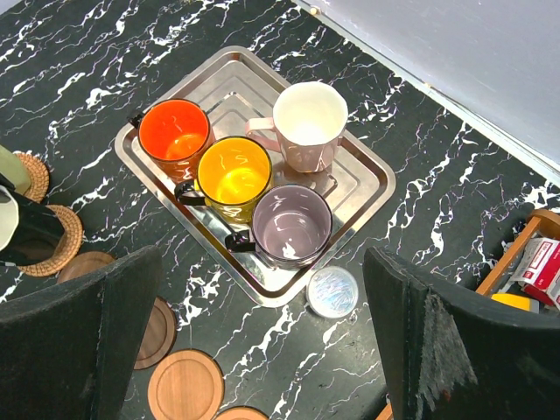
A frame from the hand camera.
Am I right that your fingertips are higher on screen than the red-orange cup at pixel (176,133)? no
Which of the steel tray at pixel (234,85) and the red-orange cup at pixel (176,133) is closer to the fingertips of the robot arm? red-orange cup
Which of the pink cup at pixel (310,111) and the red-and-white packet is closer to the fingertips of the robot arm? pink cup
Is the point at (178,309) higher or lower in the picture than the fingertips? lower
